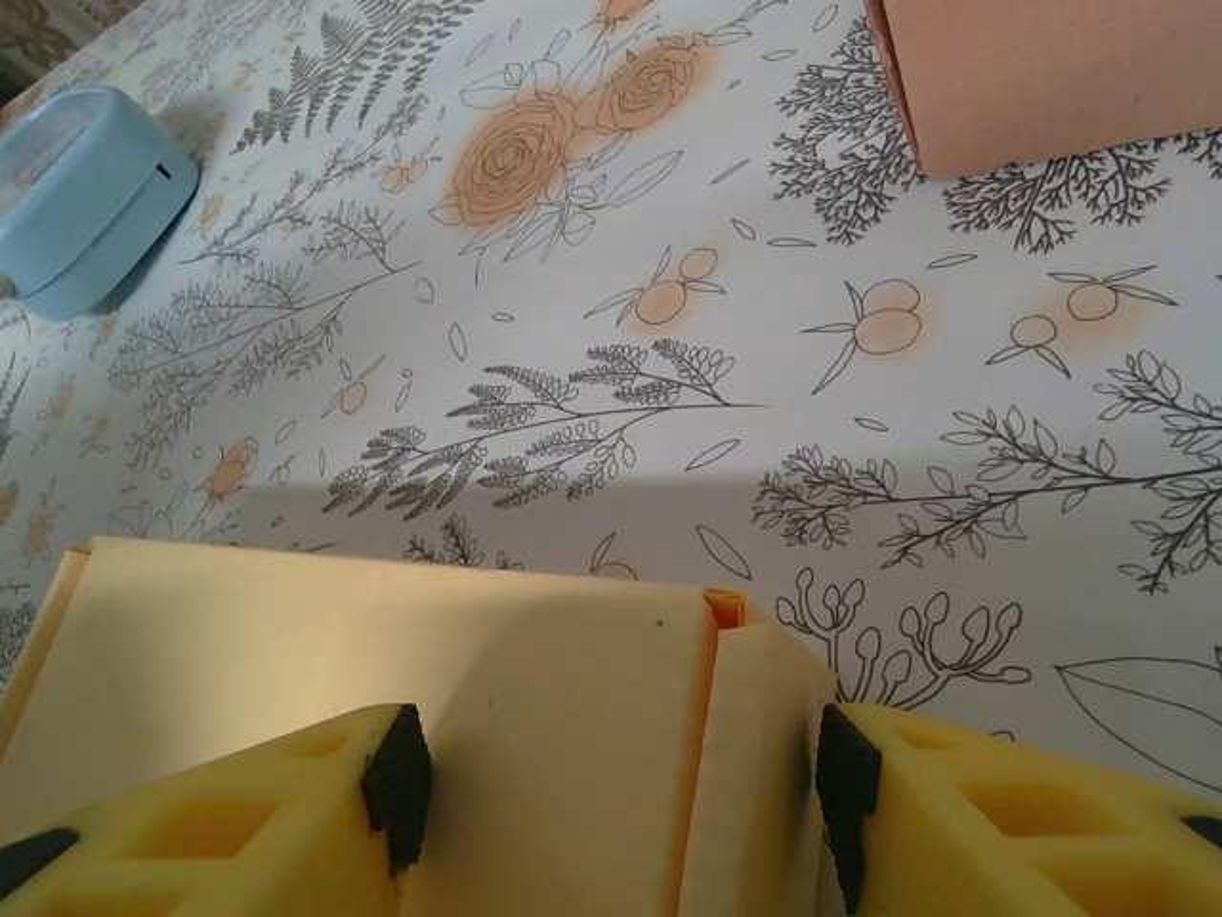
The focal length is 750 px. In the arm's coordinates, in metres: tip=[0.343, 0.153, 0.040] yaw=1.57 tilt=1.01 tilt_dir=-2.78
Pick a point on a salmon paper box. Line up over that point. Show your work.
Salmon paper box: pixel (999, 81)
Spot straight below the gripper: (626, 742)
Gap right in the image ~ 0.064 m
Gap up in the image ~ 0.091 m
Image right, in the arm's axes = (cos(yaw), sin(yaw)) = (cos(1.57), sin(1.57)) = (0.001, 1.000)
Image up, in the arm's axes = (-sin(yaw), cos(yaw)) = (-1.000, 0.001)
Move = gap right * image right + gap up * image up = 0.064 * (0.001, 1.000) + 0.091 * (-1.000, 0.001) = (-0.091, 0.064) m
Goal = tip + move = (0.343, 0.153) + (-0.091, 0.064) = (0.252, 0.217) m
Length of the move = sqrt((-0.091)**2 + 0.064**2) = 0.111 m
Lined up already (within 0.02 m)? 0.111 >= 0.02, so no
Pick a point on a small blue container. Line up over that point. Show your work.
Small blue container: pixel (96, 180)
Spot straight below the gripper: (626, 742)
Gap right in the image ~ -0.209 m
Gap up in the image ~ 0.204 m
Image right, in the arm's axes = (cos(yaw), sin(yaw)) = (cos(1.57), sin(1.57)) = (0.001, 1.000)
Image up, in the arm's axes = (-sin(yaw), cos(yaw)) = (-1.000, 0.001)
Move = gap right * image right + gap up * image up = -0.209 * (0.001, 1.000) + 0.204 * (-1.000, 0.001) = (-0.204, -0.209) m
Goal = tip + move = (0.343, 0.153) + (-0.204, -0.209) = (0.139, -0.056) m
Length of the move = sqrt((-0.204)**2 + (-0.209)**2) = 0.292 m
Lined up already (within 0.02 m)? 0.292 >= 0.02, so no
